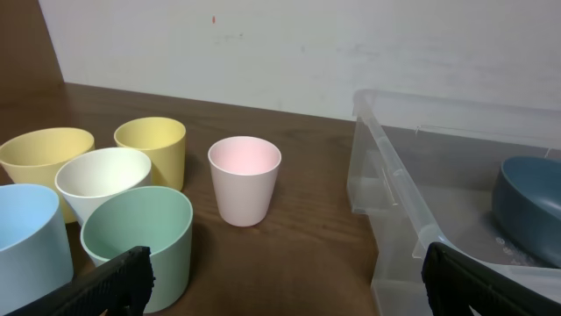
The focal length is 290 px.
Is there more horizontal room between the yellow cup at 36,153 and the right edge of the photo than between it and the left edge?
yes
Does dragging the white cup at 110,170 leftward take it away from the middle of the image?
yes
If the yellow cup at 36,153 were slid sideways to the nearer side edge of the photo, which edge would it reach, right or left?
left
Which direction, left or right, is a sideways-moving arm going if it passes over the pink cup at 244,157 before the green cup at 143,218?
left
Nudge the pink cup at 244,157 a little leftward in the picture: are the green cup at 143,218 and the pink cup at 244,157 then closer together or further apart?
closer together
